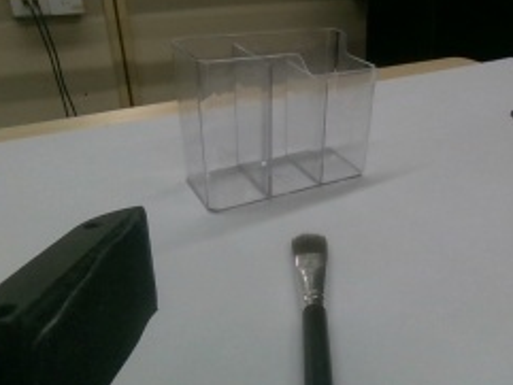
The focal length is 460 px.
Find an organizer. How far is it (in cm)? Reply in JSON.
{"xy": [273, 88], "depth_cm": 28.2}
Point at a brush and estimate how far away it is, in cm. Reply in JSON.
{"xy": [309, 243], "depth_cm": 27.5}
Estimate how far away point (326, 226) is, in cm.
30.0
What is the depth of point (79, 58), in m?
1.335
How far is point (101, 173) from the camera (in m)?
0.343
